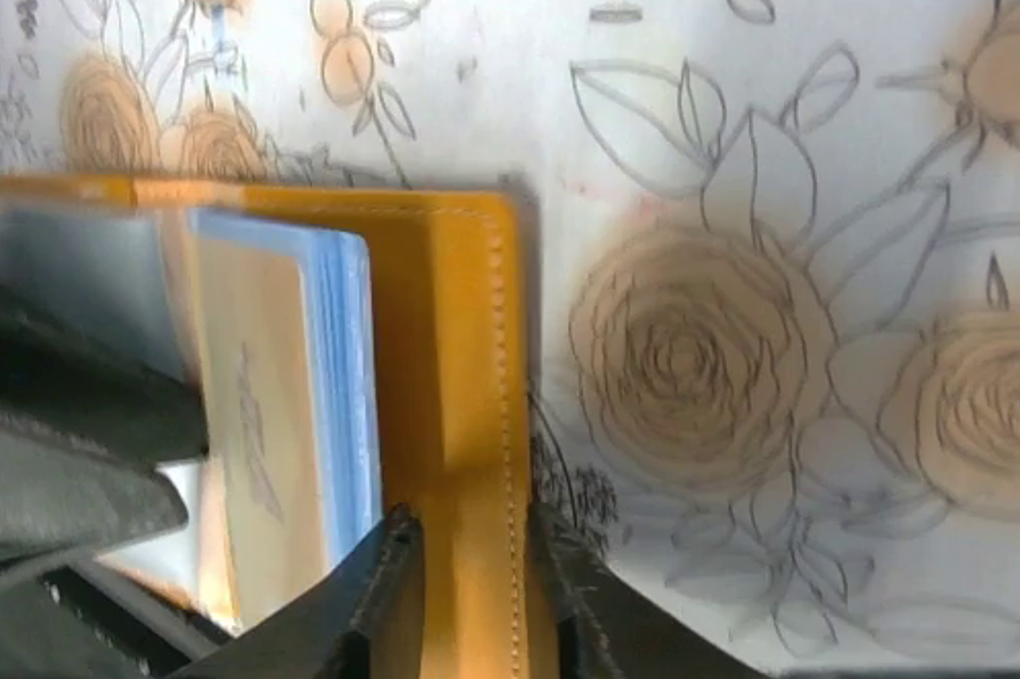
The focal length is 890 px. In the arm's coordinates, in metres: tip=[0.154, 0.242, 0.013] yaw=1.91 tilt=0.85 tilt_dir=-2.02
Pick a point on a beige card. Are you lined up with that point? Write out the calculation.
Beige card: at (249, 292)
Where the gripper would land if lowered vertically: (493, 512)
Error right in the picture ≈ -0.047 m
Error up in the picture ≈ 0.035 m
Picture right, in the arm's axes = (cos(yaw), sin(yaw)) = (cos(1.91), sin(1.91)) = (-0.333, 0.943)
Picture up, in the arm's axes = (-sin(yaw), cos(yaw)) = (-0.943, -0.333)
Move = error right × picture right + error up × picture up = -0.047 × (-0.333, 0.943) + 0.035 × (-0.943, -0.333) = (-0.017, -0.056) m
Target = tip + move = (0.154, 0.242) + (-0.017, -0.056) = (0.137, 0.186) m
Length of the move = √((-0.017)² + (-0.056)²) = 0.059 m
Lined up (within 0.02 m)? 0.059 ≥ 0.02, so no
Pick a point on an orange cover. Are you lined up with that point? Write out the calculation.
Orange cover: at (442, 234)
Where the gripper would land if lowered vertically: (493, 512)
Error right in the picture ≈ -0.009 m
Error up in the picture ≈ 0.047 m
Picture right, in the arm's axes = (cos(yaw), sin(yaw)) = (cos(1.91), sin(1.91)) = (-0.333, 0.943)
Picture up, in the arm's axes = (-sin(yaw), cos(yaw)) = (-0.943, -0.333)
Move = error right × picture right + error up × picture up = -0.009 × (-0.333, 0.943) + 0.047 × (-0.943, -0.333) = (-0.041, -0.024) m
Target = tip + move = (0.154, 0.242) + (-0.041, -0.024) = (0.113, 0.218) m
Length of the move = √((-0.041)² + (-0.024)²) = 0.048 m
Lined up (within 0.02 m)? 0.048 ≥ 0.02, so no
